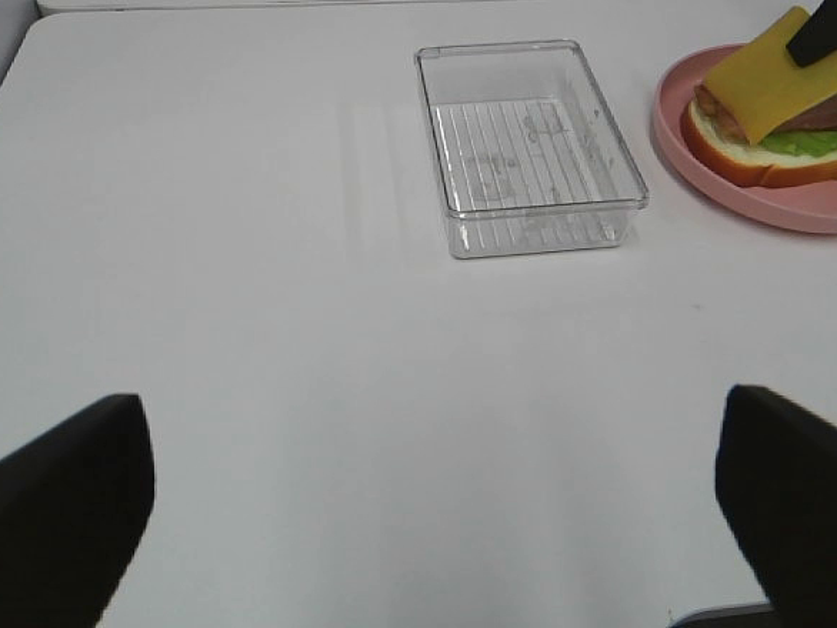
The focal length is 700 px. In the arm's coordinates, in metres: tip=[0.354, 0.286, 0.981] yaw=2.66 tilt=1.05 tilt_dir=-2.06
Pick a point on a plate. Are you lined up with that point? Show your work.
Plate: at (780, 207)
Going straight down, the gripper lands: below the picture
Offset right in the picture ~ 0.248 m
Offset up in the picture ~ 0.280 m
Picture right, in the arm's axes = (cos(yaw), sin(yaw)) = (cos(2.66), sin(2.66)) = (-0.886, 0.463)
Picture up, in the arm's axes = (-sin(yaw), cos(yaw)) = (-0.463, -0.886)
Move = offset right * picture right + offset up * picture up = 0.248 * (-0.886, 0.463) + 0.280 * (-0.463, -0.886) = (-0.349, -0.133) m
Target = tip + move = (0.354, 0.286) + (-0.349, -0.133) = (0.005, 0.153) m
Length of the move = sqrt((-0.349)**2 + (-0.133)**2) = 0.373 m
Lined up (within 0.02 m)? 0.373 >= 0.02, so no
